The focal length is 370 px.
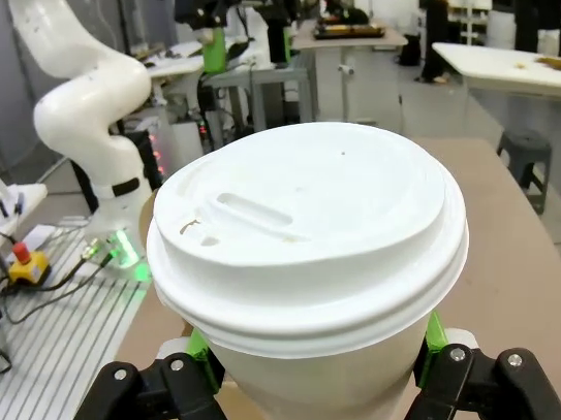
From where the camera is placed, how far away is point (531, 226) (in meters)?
0.502

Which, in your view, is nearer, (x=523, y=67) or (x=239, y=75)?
(x=523, y=67)

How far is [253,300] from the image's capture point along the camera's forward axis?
73mm

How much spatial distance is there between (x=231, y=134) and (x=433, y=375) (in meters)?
2.463

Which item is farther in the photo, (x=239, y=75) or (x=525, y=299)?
(x=239, y=75)

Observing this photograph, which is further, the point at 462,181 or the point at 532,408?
the point at 462,181

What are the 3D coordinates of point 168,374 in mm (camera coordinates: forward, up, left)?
(96, -46, 32)

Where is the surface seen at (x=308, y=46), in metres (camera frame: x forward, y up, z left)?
(1.785, 0.827, -0.136)

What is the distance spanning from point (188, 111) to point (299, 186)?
2.356 meters

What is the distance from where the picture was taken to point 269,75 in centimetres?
195.0

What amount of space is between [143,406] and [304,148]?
88mm

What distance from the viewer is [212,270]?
73 mm

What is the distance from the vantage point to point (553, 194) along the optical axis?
198.8 centimetres

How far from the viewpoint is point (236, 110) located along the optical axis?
2417 mm

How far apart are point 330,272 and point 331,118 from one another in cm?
319.9

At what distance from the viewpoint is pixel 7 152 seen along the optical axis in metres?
3.029

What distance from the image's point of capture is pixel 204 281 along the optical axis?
0.250 ft

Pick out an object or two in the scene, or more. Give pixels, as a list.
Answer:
- cup (306, 230)
